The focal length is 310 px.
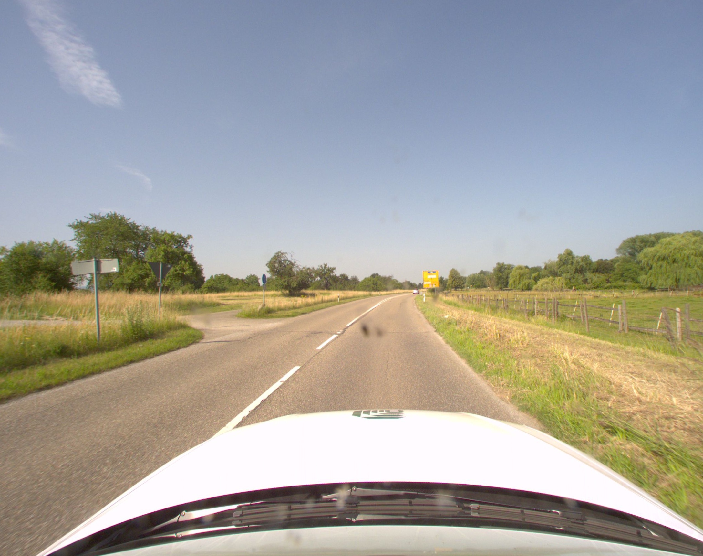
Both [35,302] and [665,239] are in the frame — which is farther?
[665,239]

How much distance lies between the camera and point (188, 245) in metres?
40.5

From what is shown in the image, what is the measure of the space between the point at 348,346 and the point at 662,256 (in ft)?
319

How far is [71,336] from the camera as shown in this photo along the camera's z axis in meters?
7.65

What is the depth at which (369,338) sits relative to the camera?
10033mm

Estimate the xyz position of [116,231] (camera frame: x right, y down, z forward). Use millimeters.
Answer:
(-38783, -7413, 55332)

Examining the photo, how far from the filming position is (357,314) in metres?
19.9

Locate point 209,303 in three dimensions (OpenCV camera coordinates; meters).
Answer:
(-11.56, 2.12, 26.54)

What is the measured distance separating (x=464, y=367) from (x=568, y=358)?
1852 millimetres

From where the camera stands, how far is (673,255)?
67211 millimetres

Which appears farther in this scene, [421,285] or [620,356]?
[421,285]

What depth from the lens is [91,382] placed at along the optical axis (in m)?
5.68

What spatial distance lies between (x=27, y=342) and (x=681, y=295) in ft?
248

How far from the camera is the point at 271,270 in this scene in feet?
165

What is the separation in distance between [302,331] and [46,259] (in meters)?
32.3

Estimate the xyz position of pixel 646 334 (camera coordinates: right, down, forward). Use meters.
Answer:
(12.85, 2.43, 12.62)

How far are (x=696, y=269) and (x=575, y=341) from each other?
88.8 metres

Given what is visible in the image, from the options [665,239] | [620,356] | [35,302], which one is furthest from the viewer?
[665,239]

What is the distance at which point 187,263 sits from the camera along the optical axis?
121ft

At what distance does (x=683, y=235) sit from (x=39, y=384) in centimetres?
10804

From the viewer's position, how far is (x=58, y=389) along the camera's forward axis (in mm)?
5332

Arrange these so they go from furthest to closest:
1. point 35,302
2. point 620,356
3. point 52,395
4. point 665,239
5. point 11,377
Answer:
point 665,239
point 35,302
point 620,356
point 11,377
point 52,395

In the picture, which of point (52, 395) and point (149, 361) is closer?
point (52, 395)
